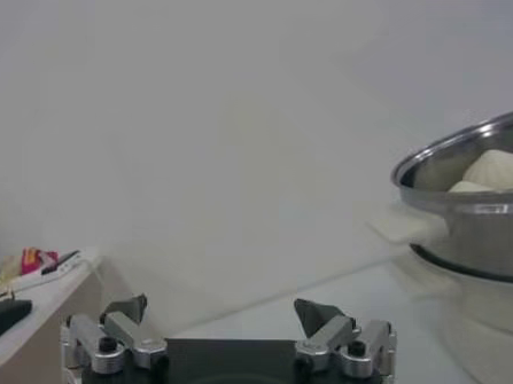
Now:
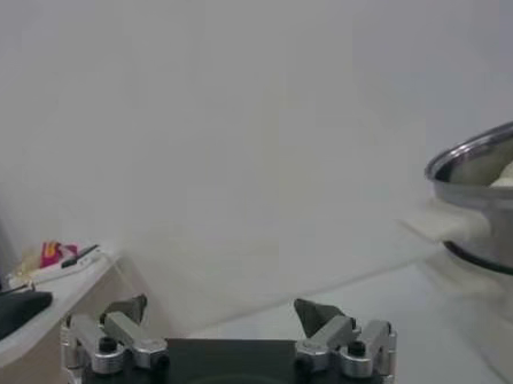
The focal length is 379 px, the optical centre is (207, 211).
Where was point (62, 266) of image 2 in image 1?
[42, 273]
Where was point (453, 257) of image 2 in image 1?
[418, 258]
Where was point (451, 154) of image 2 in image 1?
[415, 158]
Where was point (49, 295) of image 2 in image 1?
[29, 303]
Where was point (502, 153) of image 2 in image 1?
[464, 156]
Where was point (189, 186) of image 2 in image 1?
[169, 190]
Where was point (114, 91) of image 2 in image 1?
[91, 97]
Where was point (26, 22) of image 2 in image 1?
[1, 28]
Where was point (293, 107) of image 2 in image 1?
[268, 111]
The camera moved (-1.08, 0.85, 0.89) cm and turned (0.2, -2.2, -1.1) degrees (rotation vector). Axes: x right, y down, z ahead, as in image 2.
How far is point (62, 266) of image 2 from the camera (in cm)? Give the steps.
Match in image 1: (42, 273)
Lens distortion: small
With the camera's turn undone = (42, 273) rotated by (-0.2, 2.2, 1.1) degrees = (58, 270)
Shift in x = 58 - 62 = -4 px, too small to triangulate
Estimated depth: about 64.9 cm
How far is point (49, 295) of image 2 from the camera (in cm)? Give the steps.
Match in image 1: (29, 303)
Lens distortion: small
With the camera's turn undone = (29, 303) rotated by (-0.2, 2.2, 1.1) degrees = (45, 300)
Shift in y = 300 - 295 = 5 px, too small to triangulate
Estimated depth: about 51.4 cm
